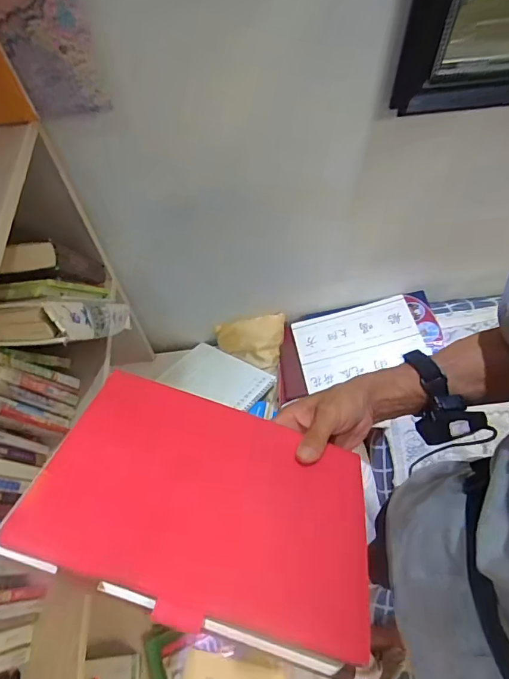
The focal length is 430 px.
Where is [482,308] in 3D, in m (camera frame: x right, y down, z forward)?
(0.573, -0.078, 1.072)

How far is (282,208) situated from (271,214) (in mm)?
27

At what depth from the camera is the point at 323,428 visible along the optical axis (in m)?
0.43

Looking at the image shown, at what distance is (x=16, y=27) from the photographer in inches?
19.49

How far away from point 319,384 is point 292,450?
2.069 ft

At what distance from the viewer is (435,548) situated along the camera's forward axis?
47.7 cm

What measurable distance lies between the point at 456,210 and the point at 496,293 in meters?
0.34

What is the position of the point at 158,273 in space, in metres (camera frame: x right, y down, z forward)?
(-0.212, -0.146, 0.937)

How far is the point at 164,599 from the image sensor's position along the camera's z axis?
0.956 ft

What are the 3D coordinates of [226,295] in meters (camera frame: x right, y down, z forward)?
(-0.068, -0.107, 1.049)

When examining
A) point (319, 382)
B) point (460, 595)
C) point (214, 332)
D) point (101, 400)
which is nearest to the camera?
point (101, 400)

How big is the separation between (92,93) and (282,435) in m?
0.50

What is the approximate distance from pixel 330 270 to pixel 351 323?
0.513 feet

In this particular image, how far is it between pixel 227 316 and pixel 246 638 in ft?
2.80

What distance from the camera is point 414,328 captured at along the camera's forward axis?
1.04 metres

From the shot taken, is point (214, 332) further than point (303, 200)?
Yes

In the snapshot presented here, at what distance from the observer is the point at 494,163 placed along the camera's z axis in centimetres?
77.4

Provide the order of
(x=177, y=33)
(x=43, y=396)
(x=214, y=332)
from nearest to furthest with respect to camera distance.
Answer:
(x=177, y=33) → (x=43, y=396) → (x=214, y=332)

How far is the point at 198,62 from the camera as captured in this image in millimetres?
571

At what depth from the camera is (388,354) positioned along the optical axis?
1023 millimetres

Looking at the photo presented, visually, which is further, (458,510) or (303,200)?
(303,200)

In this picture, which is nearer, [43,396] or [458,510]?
[458,510]

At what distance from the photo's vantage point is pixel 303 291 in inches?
42.09
